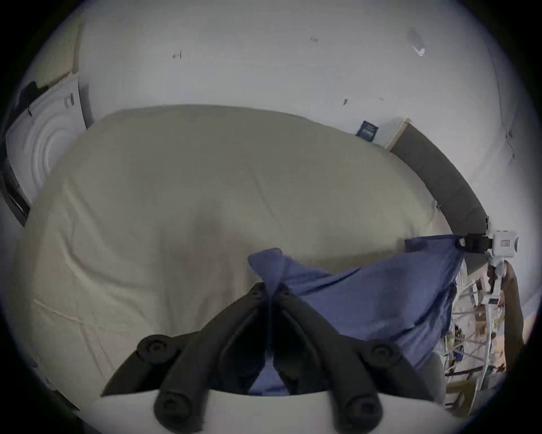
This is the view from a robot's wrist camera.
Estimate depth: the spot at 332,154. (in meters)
0.561 m
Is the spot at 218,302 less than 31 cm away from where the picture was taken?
yep
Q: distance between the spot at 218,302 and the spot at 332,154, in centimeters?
59.9 cm
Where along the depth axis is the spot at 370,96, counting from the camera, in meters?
0.725 m
